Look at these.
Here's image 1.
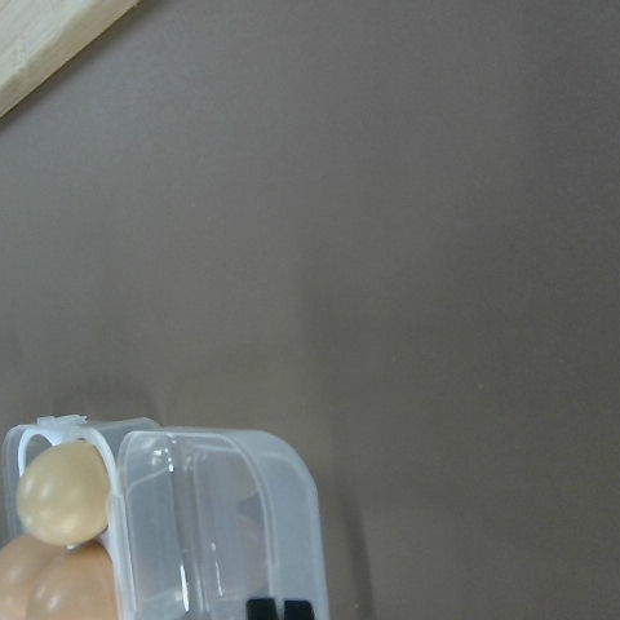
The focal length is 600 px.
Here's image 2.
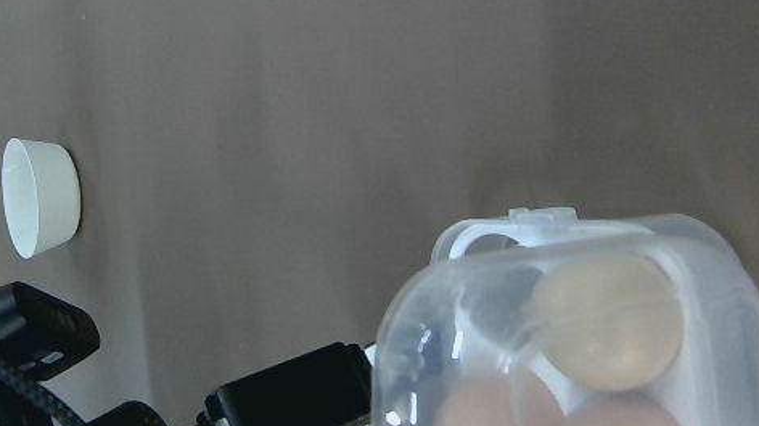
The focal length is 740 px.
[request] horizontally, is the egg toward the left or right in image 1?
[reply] Left.
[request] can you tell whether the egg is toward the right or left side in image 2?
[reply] Right.
